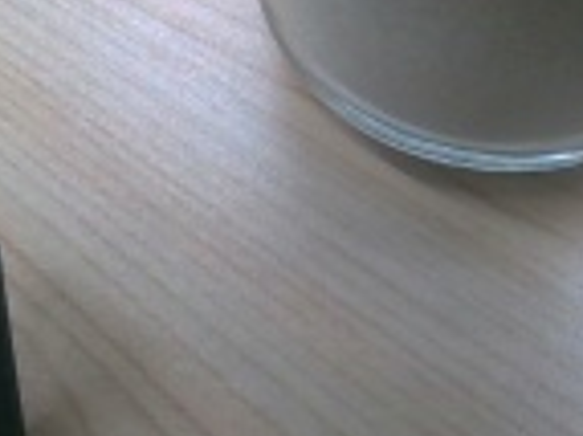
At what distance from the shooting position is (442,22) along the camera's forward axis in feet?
0.345

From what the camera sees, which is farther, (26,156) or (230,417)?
(26,156)

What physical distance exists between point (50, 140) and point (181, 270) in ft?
0.109

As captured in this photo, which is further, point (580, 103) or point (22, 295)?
point (22, 295)

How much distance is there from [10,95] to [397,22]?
2.96 inches

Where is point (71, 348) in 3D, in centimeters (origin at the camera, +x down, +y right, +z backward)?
(1.9, -3.2, -13.2)

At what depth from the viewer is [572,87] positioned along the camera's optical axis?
0.113m

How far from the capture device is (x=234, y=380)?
12.8 centimetres

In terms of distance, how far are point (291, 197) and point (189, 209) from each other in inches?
0.64

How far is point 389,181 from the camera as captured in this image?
14.2cm

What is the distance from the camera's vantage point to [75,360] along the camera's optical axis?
0.132 metres

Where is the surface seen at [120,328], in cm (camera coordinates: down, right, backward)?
(1.6, -2.5, -13.3)

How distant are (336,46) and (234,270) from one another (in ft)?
0.124

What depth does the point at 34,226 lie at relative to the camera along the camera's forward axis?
142 millimetres

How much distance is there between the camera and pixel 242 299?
134 millimetres

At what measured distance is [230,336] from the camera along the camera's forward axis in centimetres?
13.2

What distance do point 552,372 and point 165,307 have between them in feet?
0.189

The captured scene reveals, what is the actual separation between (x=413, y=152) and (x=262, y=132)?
0.027m

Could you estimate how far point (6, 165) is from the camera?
0.147 m

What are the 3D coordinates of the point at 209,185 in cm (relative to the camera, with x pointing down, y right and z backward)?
(-0.5, -1.3, -14.3)
